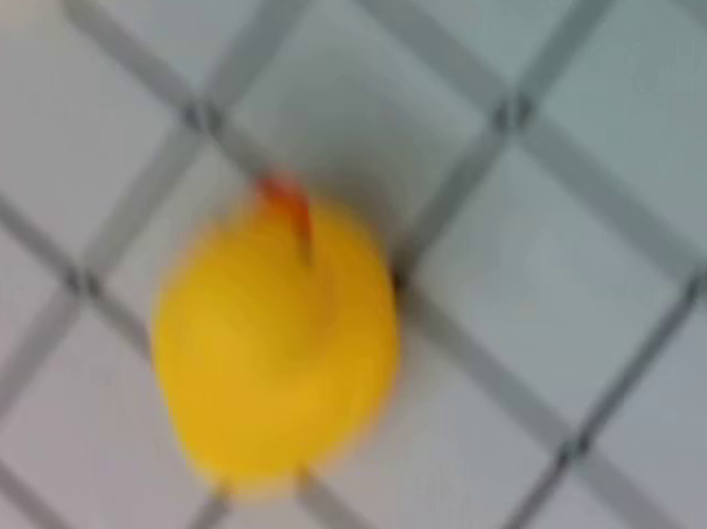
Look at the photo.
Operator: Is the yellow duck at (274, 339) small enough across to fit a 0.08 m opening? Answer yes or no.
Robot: yes
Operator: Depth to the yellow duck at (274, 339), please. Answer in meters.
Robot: 0.247 m
